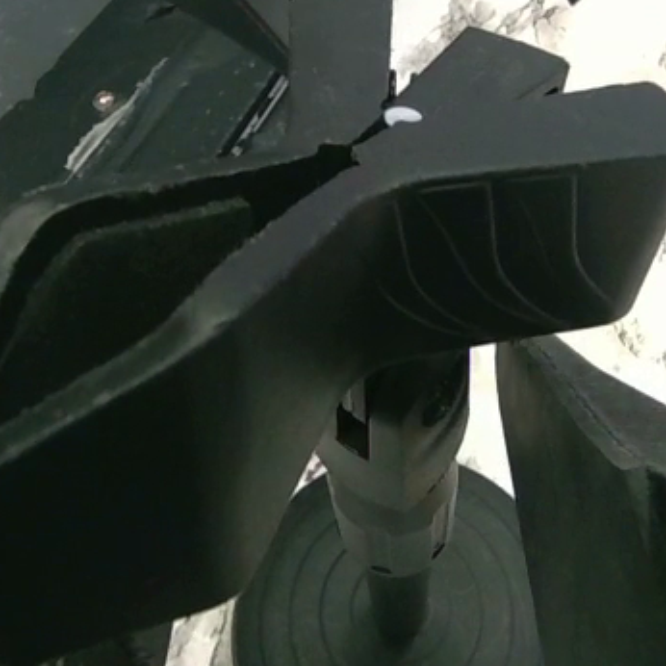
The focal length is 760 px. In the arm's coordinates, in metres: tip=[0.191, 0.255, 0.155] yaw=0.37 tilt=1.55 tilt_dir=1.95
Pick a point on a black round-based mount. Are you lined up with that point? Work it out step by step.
Black round-based mount: pixel (305, 628)
Where the gripper would land if lowered straight down: (351, 329)
Gap right in the picture ≈ -0.021 m
Gap up in the picture ≈ -0.028 m
Picture right, in the arm's axes = (cos(yaw), sin(yaw)) = (cos(0.37), sin(0.37)) = (0.932, 0.362)
Picture up, in the arm's axes = (-sin(yaw), cos(yaw)) = (-0.362, 0.932)
Move = gap right × picture right + gap up × picture up = -0.021 × (0.932, 0.362) + (-0.028) × (-0.362, 0.932) = (-0.009, -0.034) m
Target = tip + move = (0.191, 0.255) + (-0.009, -0.034) = (0.182, 0.221) m
Distance to move = √((-0.009)² + (-0.034)²) = 0.035 m
Lined up (within 0.02 m)? 0.035 ≥ 0.02, so no
